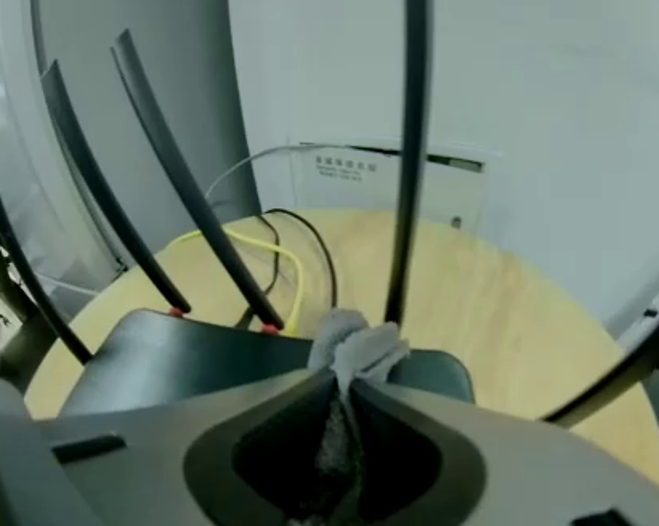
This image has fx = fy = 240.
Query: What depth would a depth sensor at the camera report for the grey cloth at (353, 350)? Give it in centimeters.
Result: about 11.8 centimetres
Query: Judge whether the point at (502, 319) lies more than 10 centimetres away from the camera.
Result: yep
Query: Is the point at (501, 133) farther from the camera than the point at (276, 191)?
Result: nope
